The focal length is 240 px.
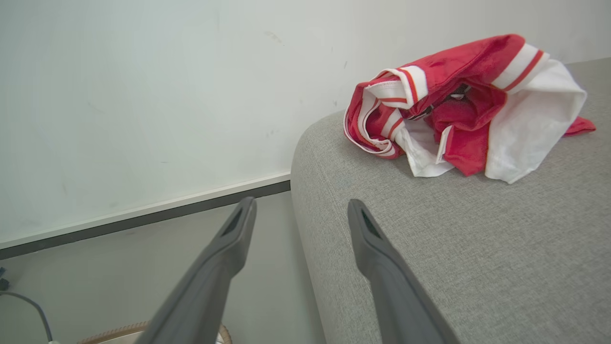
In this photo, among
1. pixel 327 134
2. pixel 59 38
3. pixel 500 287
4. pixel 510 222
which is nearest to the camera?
pixel 500 287

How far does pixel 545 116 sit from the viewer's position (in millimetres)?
154

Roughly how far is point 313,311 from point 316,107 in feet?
1.595

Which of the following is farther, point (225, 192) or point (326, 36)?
point (225, 192)

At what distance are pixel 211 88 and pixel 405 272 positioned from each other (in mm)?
579

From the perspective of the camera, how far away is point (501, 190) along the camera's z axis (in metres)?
0.188

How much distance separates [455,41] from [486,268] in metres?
0.646

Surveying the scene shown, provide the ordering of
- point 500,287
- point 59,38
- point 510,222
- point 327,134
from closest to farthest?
point 500,287 < point 510,222 < point 327,134 < point 59,38

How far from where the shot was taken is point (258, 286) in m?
0.534

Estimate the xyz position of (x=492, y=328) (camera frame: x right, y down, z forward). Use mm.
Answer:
(111, 82, 132)

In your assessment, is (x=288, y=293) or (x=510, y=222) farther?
(x=288, y=293)

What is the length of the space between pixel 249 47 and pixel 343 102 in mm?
263

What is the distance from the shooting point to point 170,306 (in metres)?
0.059

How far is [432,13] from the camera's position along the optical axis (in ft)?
1.704

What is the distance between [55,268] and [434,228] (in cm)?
94.3

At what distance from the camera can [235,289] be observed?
533 mm

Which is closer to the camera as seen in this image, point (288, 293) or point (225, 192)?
point (288, 293)

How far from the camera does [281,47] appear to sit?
506mm

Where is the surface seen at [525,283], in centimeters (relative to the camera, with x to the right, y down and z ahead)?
(13.9, 5.9, 14.1)

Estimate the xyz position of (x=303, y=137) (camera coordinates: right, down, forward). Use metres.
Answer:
(-0.003, -0.089, 0.388)

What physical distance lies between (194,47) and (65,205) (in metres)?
0.579

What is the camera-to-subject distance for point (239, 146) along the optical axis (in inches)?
24.93

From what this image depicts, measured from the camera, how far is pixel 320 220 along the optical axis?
0.269 m
